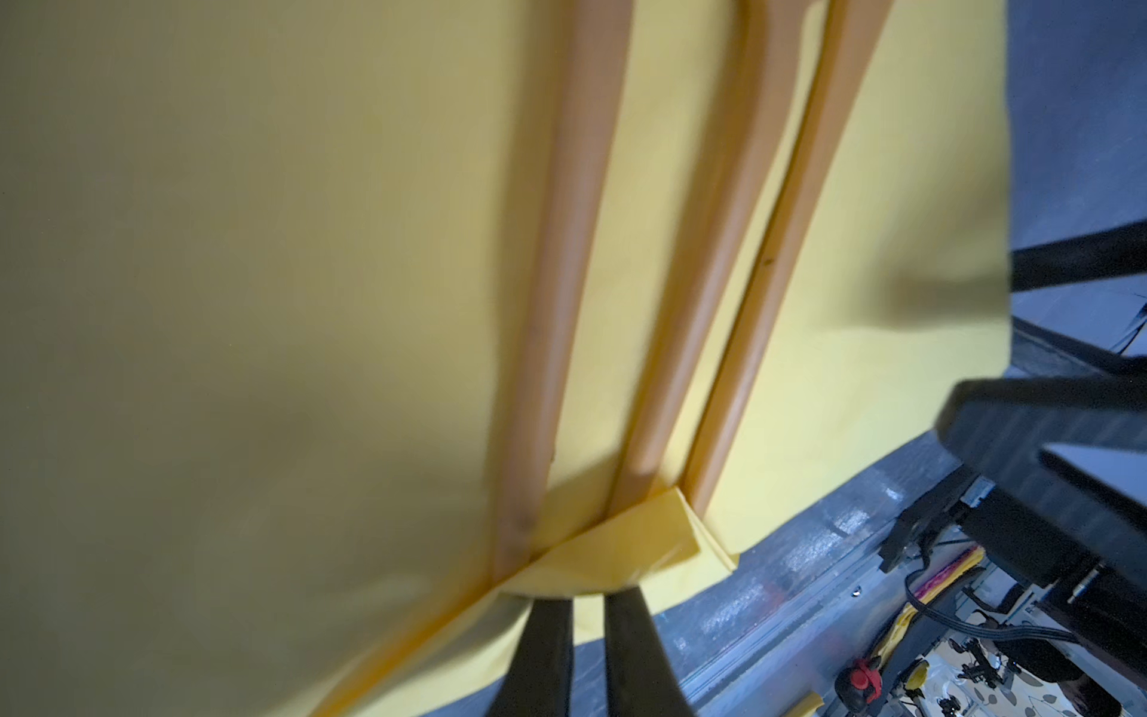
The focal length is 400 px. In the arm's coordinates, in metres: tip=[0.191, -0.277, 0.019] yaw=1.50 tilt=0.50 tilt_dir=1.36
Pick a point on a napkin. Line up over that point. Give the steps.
Napkin: pixel (620, 545)
Going straight down, the gripper lands at: (568, 569)
Gap right in the image ≈ 0.007 m
Gap up in the image ≈ 0.015 m
Image right, in the arm's axes = (cos(yaw), sin(yaw)) = (cos(1.50), sin(1.50)) = (0.071, 0.997)
Image up, in the arm's axes = (-sin(yaw), cos(yaw)) = (-0.997, 0.071)
Move = gap right × image right + gap up × image up = 0.007 × (0.071, 0.997) + 0.015 × (-0.997, 0.071) = (-0.014, 0.008) m
Goal = tip + move = (0.191, -0.277) + (-0.014, 0.008) = (0.177, -0.269) m
Length of the move = √((-0.014)² + 0.008²) = 0.016 m
Lined up before the move (within 0.02 m)? 0.016 < 0.02, so yes
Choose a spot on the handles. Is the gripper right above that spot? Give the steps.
Handles: pixel (559, 311)
Going straight down, the gripper lands at: (568, 569)
Gap right in the image ≈ -0.003 m
Gap up in the image ≈ 0.066 m
Image right, in the arm's axes = (cos(yaw), sin(yaw)) = (cos(1.50), sin(1.50)) = (0.071, 0.997)
Image up, in the arm's axes = (-sin(yaw), cos(yaw)) = (-0.997, 0.071)
Move = gap right × image right + gap up × image up = -0.003 × (0.071, 0.997) + 0.066 × (-0.997, 0.071) = (-0.066, 0.002) m
Goal = tip + move = (0.191, -0.277) + (-0.066, 0.002) = (0.125, -0.275) m
Length of the move = √((-0.066)² + 0.002²) = 0.066 m
Lined up (within 0.02 m)? 0.066 ≥ 0.02, so no
